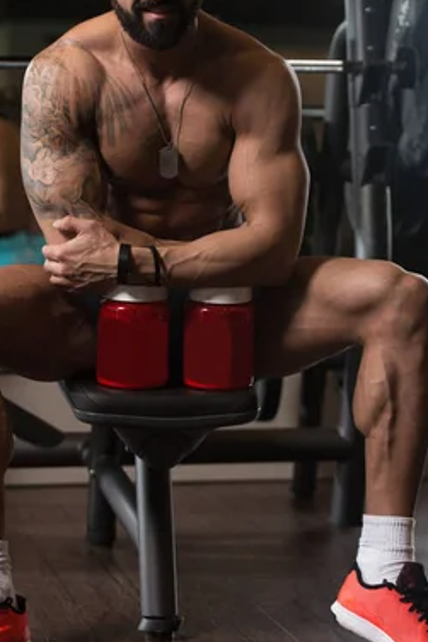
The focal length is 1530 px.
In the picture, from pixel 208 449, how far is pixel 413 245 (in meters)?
1.33

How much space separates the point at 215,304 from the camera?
8.10ft

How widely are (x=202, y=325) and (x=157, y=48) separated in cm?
46

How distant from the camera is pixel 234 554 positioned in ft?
10.9

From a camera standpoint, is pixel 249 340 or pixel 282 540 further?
pixel 282 540

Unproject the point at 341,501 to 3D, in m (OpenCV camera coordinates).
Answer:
(0.30, 0.43, 3.65)

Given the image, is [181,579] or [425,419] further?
[181,579]

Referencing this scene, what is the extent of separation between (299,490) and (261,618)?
1.29 m

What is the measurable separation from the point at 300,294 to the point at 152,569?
54 cm

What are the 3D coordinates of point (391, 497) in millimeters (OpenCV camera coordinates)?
(292, 291, 2539)

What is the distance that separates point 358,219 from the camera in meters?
3.55

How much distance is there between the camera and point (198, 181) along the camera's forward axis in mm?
2628

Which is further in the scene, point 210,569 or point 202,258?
point 210,569

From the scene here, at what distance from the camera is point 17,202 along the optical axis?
4121 mm

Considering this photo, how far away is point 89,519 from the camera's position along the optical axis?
135 inches

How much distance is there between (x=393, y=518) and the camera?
2540mm

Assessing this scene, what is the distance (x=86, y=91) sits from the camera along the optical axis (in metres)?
2.54

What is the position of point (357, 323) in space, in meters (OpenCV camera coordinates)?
(0.24, 0.00, 2.55)

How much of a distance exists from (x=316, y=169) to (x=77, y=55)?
1.29 meters

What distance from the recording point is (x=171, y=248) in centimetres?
249

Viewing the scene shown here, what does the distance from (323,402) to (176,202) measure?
162 cm
